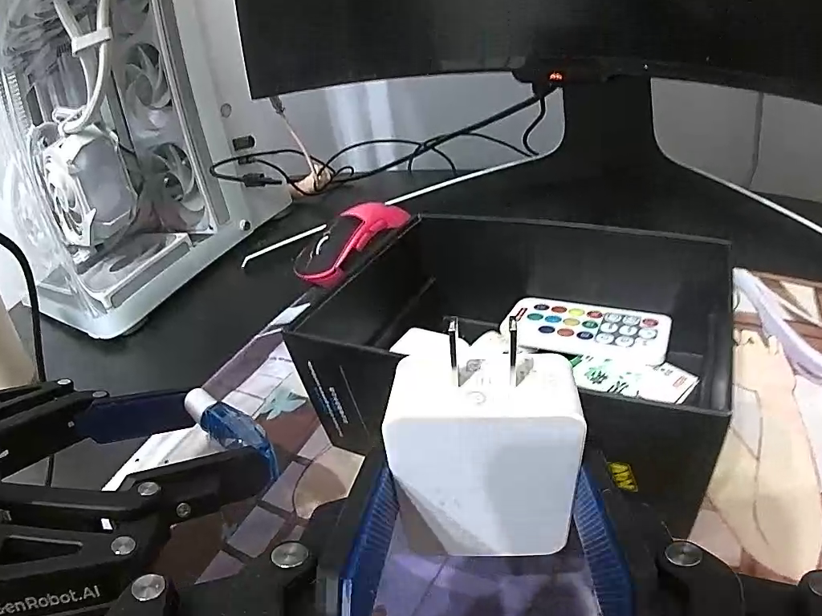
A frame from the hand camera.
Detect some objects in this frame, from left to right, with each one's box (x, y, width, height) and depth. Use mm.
1. black box: [284, 215, 449, 320]; 290 mm
2. red computer mouse: [294, 202, 117, 86]; 358 mm
3. white remote control: [508, 298, 163, 68]; 246 mm

